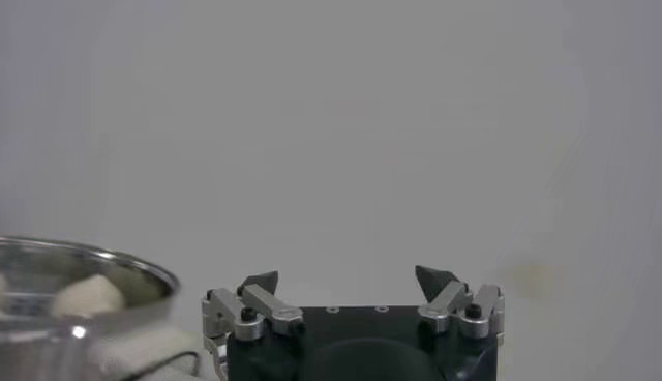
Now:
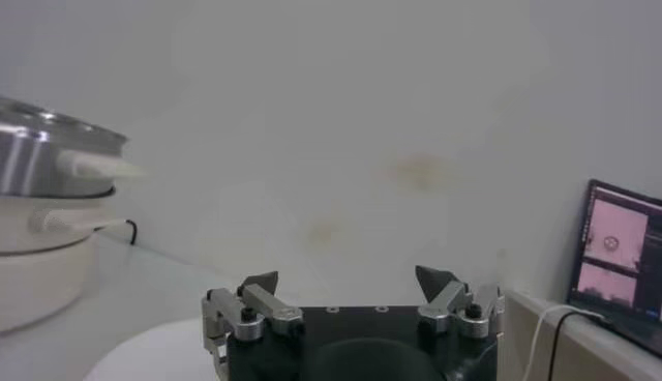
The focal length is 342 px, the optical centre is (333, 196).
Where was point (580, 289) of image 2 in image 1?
out of view
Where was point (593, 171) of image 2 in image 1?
out of view
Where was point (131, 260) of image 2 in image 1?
out of view
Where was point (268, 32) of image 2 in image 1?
[329, 131]
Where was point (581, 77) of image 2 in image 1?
out of view
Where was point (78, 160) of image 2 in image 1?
[108, 353]
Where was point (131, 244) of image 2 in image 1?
[195, 374]
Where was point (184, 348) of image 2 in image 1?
out of view
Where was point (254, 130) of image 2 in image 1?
[321, 239]
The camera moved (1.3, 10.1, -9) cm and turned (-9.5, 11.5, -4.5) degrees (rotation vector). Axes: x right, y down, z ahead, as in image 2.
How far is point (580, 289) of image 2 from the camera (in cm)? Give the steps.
In image 1: out of view, so can't triangulate
Depth by eye: about 64.7 cm
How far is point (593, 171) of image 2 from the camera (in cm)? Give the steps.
In image 1: out of view, so can't triangulate
Depth by eye: about 69.1 cm
